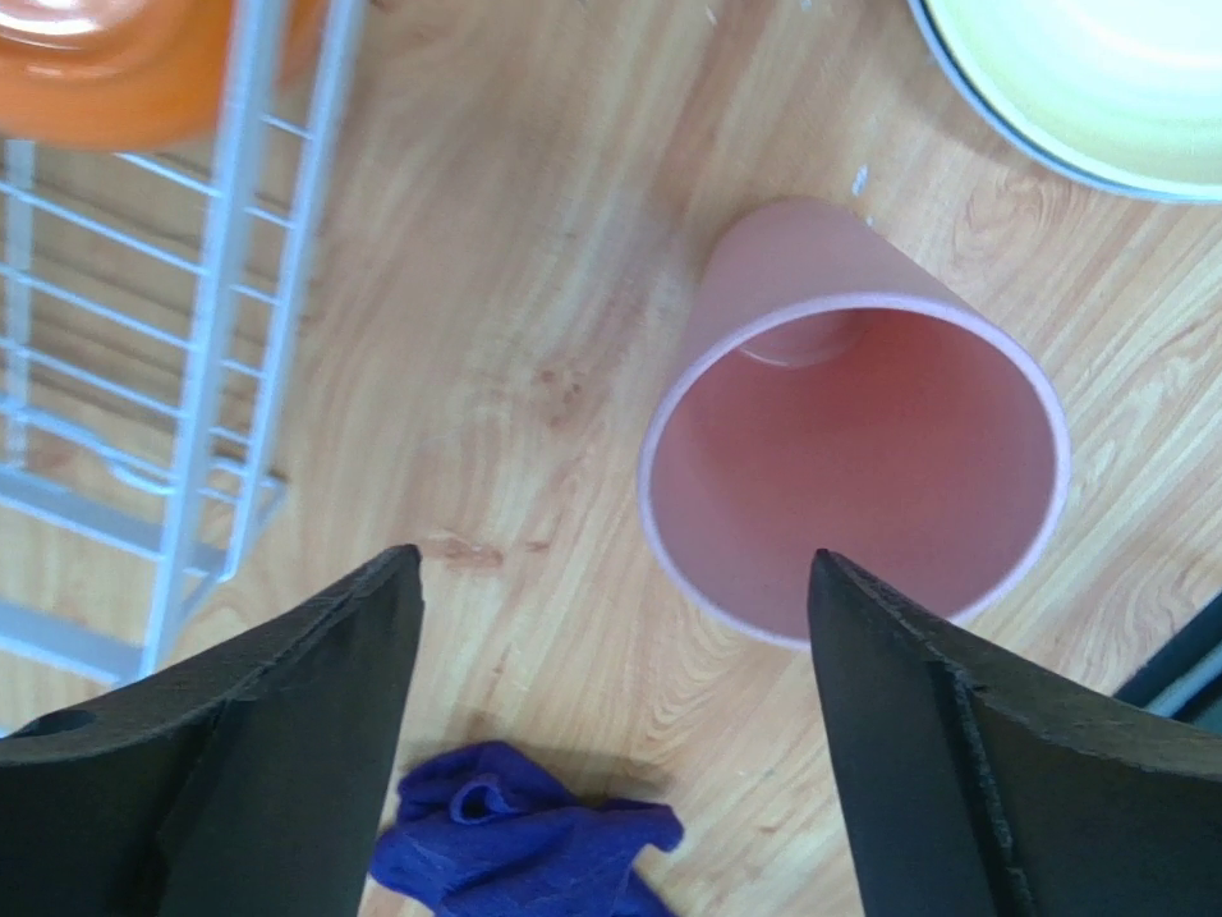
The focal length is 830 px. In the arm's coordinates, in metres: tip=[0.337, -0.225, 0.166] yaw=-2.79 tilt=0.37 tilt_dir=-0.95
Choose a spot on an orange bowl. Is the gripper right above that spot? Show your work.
Orange bowl: at (92, 74)
Going straight down, the gripper lands at: (631, 483)
Error right in the image ≈ -0.106 m
Error up in the image ≈ 0.076 m
Image right, in the arm's axes = (cos(yaw), sin(yaw)) = (cos(-2.79), sin(-2.79)) = (-0.939, -0.344)
Image up, in the arm's axes = (-sin(yaw), cos(yaw)) = (0.344, -0.939)
Move = error right × image right + error up × image up = -0.106 × (-0.939, -0.344) + 0.076 × (0.344, -0.939) = (0.126, -0.035) m
Target = tip + move = (0.337, -0.225) + (0.126, -0.035) = (0.463, -0.260) m
Distance to move = √(0.126² + (-0.035)²) = 0.131 m
Lined up (within 0.02 m)? 0.131 ≥ 0.02, so no
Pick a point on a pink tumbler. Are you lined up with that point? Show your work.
Pink tumbler: at (859, 429)
Going straight down, the gripper lands at: (631, 483)
Error right in the image ≈ 0.063 m
Error up in the image ≈ -0.026 m, after correcting for the viewing angle (in raw pixels, the point is above the landing spot)
Image right, in the arm's axes = (cos(yaw), sin(yaw)) = (cos(-2.79), sin(-2.79)) = (-0.939, -0.344)
Image up, in the arm's axes = (-sin(yaw), cos(yaw)) = (0.344, -0.939)
Move = error right × image right + error up × image up = 0.063 × (-0.939, -0.344) + (-0.026) × (0.344, -0.939) = (-0.068, 0.003) m
Target = tip + move = (0.337, -0.225) + (-0.068, 0.003) = (0.269, -0.222) m
Distance to move = √((-0.068)² + 0.003²) = 0.068 m
Lined up (within 0.02 m)? 0.068 ≥ 0.02, so no
